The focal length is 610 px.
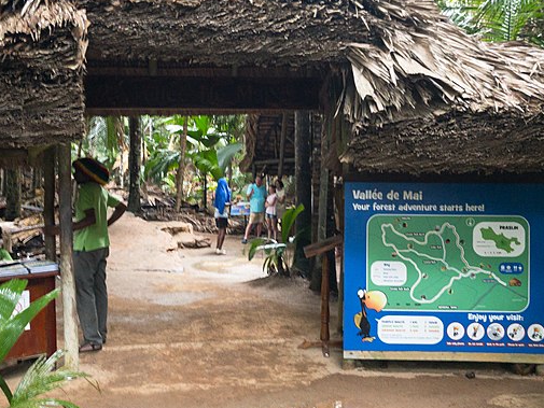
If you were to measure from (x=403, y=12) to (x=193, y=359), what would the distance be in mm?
3571

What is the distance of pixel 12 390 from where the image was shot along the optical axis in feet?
15.4

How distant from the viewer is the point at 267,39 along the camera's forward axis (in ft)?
16.0

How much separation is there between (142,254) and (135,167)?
3615 millimetres

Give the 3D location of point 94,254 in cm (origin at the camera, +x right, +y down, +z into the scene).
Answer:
(-165, 47, 564)

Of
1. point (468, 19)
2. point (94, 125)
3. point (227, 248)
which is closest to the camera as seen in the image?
point (468, 19)

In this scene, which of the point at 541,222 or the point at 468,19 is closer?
the point at 541,222

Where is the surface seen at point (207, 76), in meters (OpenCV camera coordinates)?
(-0.72, -1.41, 6.71)

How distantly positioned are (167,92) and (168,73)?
0.28 meters

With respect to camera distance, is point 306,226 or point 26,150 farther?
point 306,226

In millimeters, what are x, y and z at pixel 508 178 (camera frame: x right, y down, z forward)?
(2013, -220, 5173)

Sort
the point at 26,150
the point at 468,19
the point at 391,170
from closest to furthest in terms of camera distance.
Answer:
the point at 391,170 < the point at 26,150 < the point at 468,19

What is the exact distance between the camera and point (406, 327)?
5172 mm

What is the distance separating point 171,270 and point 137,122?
541 cm

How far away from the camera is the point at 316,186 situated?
8.71m

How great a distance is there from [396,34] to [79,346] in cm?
399

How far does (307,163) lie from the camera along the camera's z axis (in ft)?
29.8

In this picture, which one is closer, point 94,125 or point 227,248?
point 227,248

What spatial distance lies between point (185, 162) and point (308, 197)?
11071 mm

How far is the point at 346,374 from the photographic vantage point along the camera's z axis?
515cm

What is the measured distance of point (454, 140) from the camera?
15.4 ft

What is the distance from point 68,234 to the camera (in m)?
5.22

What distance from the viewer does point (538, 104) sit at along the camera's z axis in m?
4.65
